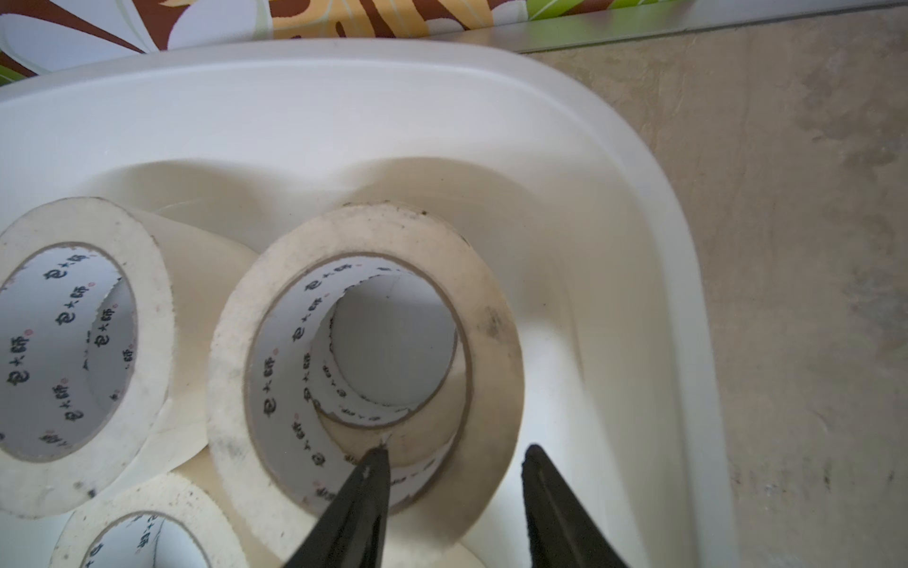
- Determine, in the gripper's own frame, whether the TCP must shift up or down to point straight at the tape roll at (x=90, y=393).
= down
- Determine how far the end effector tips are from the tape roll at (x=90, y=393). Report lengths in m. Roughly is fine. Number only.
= 0.20
